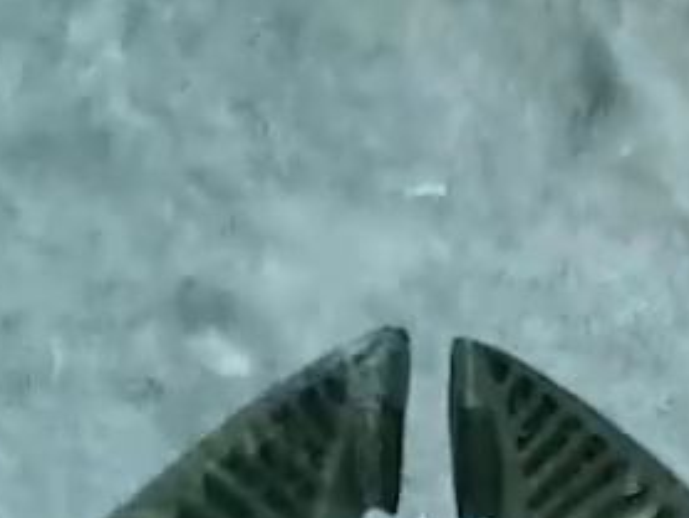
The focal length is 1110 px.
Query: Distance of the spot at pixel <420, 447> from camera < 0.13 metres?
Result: no
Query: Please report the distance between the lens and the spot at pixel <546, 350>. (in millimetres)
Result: 193 millimetres
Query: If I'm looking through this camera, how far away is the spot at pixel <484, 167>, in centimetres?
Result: 19.8 centimetres
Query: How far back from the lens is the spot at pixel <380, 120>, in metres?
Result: 0.200 metres
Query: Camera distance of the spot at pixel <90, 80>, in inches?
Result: 7.9 inches
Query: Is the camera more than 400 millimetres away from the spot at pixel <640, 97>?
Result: no
